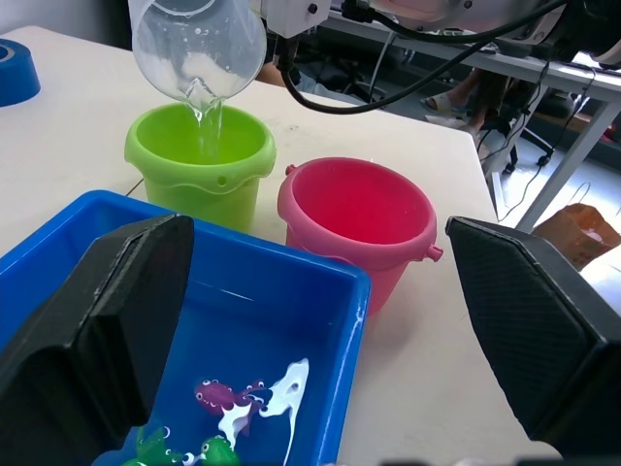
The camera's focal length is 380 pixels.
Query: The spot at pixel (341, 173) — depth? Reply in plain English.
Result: Depth: 28.9 centimeters.
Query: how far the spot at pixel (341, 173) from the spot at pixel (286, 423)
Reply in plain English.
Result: That's roughly 17.5 centimeters.
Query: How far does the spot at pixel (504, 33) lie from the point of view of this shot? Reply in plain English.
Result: 25.8 centimeters, roughly.
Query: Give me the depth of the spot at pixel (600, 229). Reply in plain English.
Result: I'd say 123.3 centimeters.
